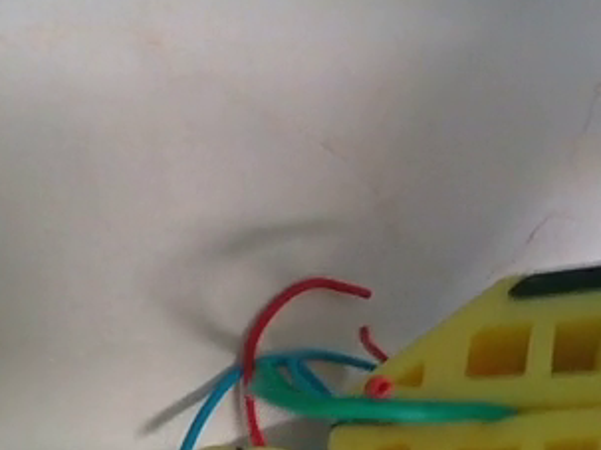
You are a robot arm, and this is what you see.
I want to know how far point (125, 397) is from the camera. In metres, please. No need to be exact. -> 0.12 m
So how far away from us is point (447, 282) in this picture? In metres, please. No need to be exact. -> 0.19 m
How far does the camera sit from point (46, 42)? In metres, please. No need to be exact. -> 0.12 m
